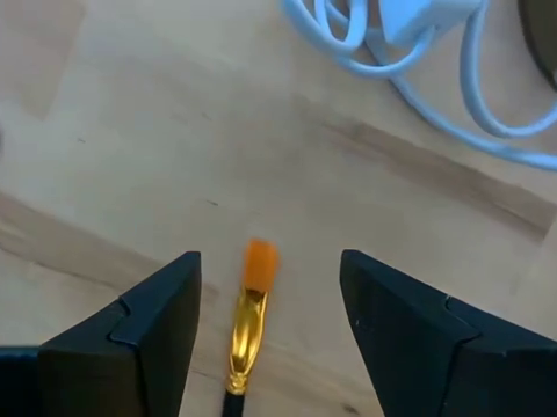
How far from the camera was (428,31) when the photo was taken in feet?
0.376

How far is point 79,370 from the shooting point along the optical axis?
0.040 metres

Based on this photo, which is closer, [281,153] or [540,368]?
[540,368]

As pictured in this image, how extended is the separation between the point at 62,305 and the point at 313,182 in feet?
0.352

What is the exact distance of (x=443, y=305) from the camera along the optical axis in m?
0.075

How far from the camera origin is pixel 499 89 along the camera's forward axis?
5.42 inches

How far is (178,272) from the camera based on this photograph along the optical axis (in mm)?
86

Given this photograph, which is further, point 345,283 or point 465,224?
point 465,224

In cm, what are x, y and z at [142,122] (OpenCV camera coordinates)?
(-5.0, -3.2, 13.4)

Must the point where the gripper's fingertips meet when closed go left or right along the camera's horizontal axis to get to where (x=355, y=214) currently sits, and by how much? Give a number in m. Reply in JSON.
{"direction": "right", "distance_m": 0.028}

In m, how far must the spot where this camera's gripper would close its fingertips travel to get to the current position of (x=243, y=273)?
0.033

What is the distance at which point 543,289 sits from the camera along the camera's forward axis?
149 mm

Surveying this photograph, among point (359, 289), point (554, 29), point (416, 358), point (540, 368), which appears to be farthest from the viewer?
point (554, 29)

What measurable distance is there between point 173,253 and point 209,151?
0.132ft

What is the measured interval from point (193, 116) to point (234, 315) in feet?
0.247

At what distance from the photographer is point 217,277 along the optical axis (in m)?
0.139

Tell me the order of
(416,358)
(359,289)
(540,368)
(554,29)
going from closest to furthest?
(540,368) < (416,358) < (359,289) < (554,29)

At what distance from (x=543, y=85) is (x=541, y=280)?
0.071 m

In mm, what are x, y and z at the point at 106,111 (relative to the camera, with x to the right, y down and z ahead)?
(-63, -36, 132)

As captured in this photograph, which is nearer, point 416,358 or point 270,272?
point 416,358

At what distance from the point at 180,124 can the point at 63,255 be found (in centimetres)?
6.7

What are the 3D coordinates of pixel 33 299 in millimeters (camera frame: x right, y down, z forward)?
(-95, 35, 137)

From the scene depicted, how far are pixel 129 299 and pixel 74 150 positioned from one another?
0.087 m

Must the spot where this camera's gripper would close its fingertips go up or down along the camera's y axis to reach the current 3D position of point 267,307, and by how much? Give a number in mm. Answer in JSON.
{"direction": "down", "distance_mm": 19}

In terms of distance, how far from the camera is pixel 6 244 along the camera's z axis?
5.31 inches

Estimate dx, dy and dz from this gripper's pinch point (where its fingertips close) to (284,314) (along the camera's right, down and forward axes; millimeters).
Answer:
(2, 22, 32)

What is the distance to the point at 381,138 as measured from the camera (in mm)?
142
